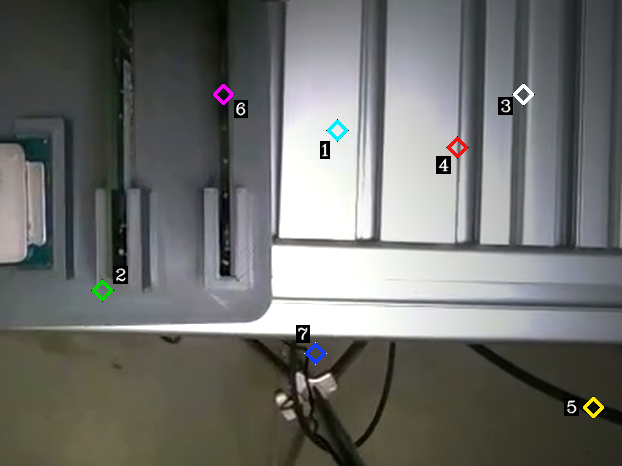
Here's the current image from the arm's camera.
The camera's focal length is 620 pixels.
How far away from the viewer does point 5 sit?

About 403 millimetres.

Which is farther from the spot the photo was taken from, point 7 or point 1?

Point 7.

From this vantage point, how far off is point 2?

About 200 millimetres.

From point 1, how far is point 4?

About 48 millimetres.

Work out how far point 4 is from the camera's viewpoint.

About 247 millimetres.

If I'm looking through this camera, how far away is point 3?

About 249 millimetres.

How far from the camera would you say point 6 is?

About 225 millimetres.

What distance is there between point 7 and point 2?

About 782 millimetres.

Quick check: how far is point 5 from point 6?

About 319 millimetres.

